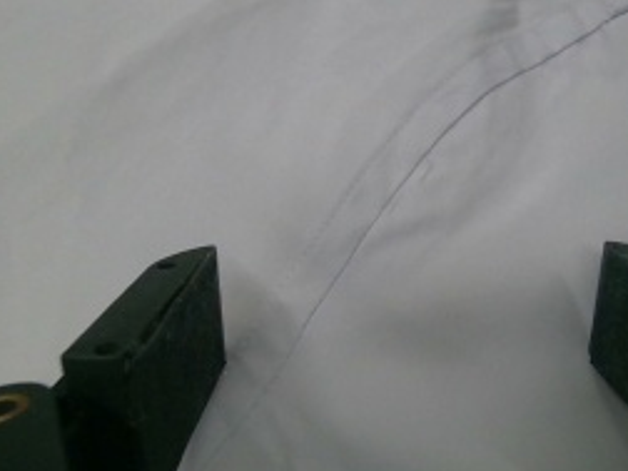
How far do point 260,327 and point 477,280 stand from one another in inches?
1.76

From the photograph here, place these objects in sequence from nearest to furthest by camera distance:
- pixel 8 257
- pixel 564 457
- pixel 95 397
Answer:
pixel 95 397, pixel 564 457, pixel 8 257

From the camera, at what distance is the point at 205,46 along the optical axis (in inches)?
5.79

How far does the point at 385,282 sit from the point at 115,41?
10.1 centimetres

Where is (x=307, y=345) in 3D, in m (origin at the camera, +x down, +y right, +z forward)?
(0.021, -0.001, 0.105)

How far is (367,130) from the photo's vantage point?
0.421ft

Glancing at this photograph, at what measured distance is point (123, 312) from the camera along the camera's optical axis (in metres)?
0.07

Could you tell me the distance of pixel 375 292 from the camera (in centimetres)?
10.9

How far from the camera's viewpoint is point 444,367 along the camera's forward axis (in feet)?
0.33

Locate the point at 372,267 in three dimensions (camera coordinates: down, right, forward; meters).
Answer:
(0.007, 0.012, 0.111)

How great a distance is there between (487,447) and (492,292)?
3.0 centimetres

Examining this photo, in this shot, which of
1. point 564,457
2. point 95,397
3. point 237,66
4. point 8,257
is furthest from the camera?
point 237,66

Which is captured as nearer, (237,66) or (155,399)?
(155,399)

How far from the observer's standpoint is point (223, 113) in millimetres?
136

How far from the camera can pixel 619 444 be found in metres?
0.09

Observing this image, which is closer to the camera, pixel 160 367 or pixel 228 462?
pixel 160 367

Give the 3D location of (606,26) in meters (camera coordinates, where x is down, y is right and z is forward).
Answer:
(-0.056, 0.078, 0.137)

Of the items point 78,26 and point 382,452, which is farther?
point 78,26

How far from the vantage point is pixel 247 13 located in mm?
152

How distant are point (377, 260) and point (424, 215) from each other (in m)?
0.01

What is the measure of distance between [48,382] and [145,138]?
6.1 cm

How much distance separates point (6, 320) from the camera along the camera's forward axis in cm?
11.4

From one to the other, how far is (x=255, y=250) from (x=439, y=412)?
5.0 cm
